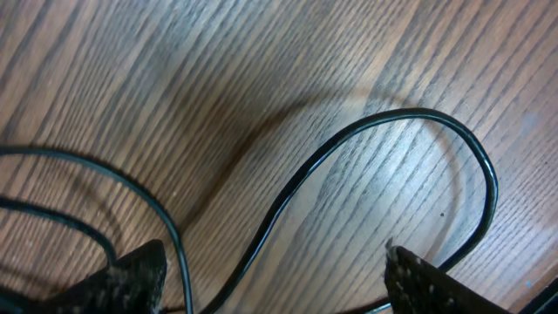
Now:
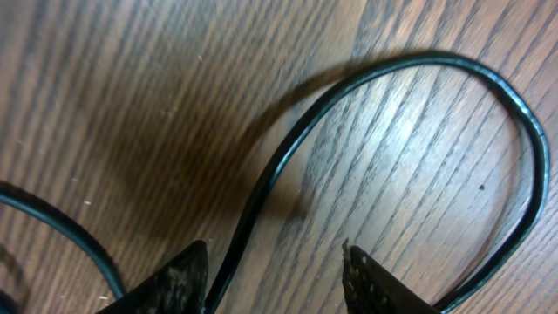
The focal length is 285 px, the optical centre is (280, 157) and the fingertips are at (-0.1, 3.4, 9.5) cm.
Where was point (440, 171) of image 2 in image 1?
[413, 200]
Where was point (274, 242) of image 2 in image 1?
[292, 237]
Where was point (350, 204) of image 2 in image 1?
[348, 216]
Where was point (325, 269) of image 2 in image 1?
[325, 261]
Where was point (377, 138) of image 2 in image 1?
[371, 172]
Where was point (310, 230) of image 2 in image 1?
[318, 231]
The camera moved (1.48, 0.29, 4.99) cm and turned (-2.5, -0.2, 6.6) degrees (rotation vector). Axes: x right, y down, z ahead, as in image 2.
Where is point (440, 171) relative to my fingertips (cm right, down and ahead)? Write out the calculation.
Same point in image 1: (413, 200)
Lens distortion: small
With the camera's turn undone = (413, 200) rotated by (2.5, 0.2, -6.6) degrees = (417, 172)
Parallax in x = 417 - 440 = -23 px
Pixels from centre = 417 - 280 = 137 px
Depth = (focal length * move right - pixels from centre * move ahead) / parallax = (285 * 1.48 - 137 * 4.99) / (-23) = (421.8 - 683.63) / (-23) = -261.83 / (-23) = 11.4 cm
Right of the camera = (x - centre x) * depth / focal length = (440 - 280) * 11.4 / 285 = 6.4 cm
Down from the camera = (y - centre y) * depth / focal length = (171 - 157) * 11.4 / 285 = 0.6 cm
Offset = (right, down, depth) - fingertips = (6.4, 0.6, 11.4) - (-0.1, 3.4, 9.5) = (6.5, -2.8, 1.9) cm
Would the fingertips close on that exact spot? no
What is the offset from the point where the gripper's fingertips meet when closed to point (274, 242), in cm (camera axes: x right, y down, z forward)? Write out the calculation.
Same point in image 1: (292, 237)
Lens distortion: small
With the camera's turn undone = (292, 237) rotated by (2.5, 0.2, -6.6) degrees = (301, 222)
Parallax in x = 301 - 274 = 27 px
Pixels from centre = 301 - 280 = 21 px
Depth = (focal length * move right - pixels from centre * move ahead) / parallax = (285 * 1.48 - 21 * 4.99) / 27 = (421.8 - 104.79) / 27 = 317.01 / 27 = 11.7 cm
Right of the camera = (x - centre x) * depth / focal length = (274 - 280) * 11.7 / 285 = -0.2 cm
Down from the camera = (y - centre y) * depth / focal length = (242 - 157) * 11.7 / 285 = 3.5 cm
Offset = (right, down, depth) - fingertips = (-0.2, 3.5, 11.7) - (-0.1, 3.4, 9.5) = (-0.1, 0.1, 2.2) cm
Would the fingertips close on that exact spot? no
